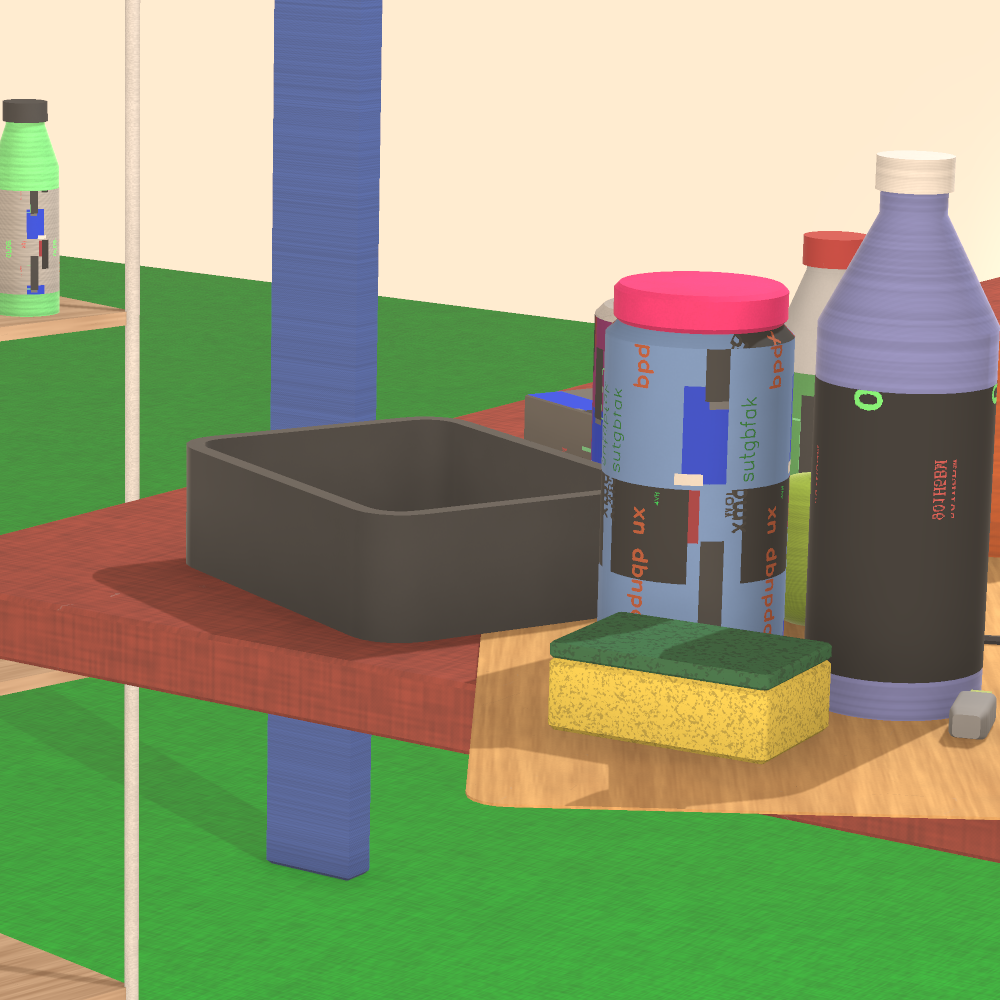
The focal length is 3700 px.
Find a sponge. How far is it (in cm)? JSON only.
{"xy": [689, 686], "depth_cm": 135.8}
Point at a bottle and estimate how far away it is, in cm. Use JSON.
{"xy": [903, 457], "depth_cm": 139.2}
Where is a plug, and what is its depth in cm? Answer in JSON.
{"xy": [972, 714], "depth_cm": 138.4}
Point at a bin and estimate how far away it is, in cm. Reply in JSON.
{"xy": [398, 552], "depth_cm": 150.6}
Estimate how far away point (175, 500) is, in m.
1.780
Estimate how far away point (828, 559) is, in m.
1.416
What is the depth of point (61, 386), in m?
6.266
